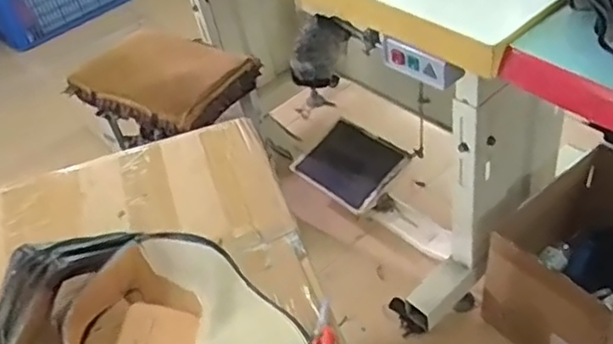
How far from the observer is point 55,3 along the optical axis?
2290mm

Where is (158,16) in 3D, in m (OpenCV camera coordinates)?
(-0.564, -0.598, 2.374)

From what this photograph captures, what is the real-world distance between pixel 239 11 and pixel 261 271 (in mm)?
1052

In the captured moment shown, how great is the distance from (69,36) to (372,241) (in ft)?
5.27

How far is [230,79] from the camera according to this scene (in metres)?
1.22

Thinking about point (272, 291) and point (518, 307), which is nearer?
point (272, 291)

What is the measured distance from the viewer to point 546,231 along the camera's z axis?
129.8cm

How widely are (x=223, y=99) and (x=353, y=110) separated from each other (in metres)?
0.61

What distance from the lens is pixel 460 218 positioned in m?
1.15

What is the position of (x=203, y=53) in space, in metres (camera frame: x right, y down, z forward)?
(-0.217, -0.249, 1.296)

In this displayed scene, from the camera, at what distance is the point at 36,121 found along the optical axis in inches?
85.86

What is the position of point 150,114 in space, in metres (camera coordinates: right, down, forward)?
(-0.301, -0.111, 1.202)

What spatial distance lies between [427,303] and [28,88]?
1.72 meters

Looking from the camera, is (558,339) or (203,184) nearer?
(203,184)

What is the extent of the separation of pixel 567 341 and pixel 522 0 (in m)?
0.66

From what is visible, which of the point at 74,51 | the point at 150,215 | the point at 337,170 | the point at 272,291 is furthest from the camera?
the point at 74,51

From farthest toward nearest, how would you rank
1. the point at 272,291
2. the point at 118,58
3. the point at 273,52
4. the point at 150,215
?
the point at 273,52 > the point at 118,58 > the point at 150,215 > the point at 272,291

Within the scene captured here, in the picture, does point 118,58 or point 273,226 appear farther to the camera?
point 118,58

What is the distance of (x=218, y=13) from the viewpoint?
1567 millimetres

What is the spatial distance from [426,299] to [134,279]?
72.7 cm

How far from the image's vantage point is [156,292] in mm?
588

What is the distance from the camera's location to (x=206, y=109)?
1.18 m

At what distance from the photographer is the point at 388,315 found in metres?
1.28
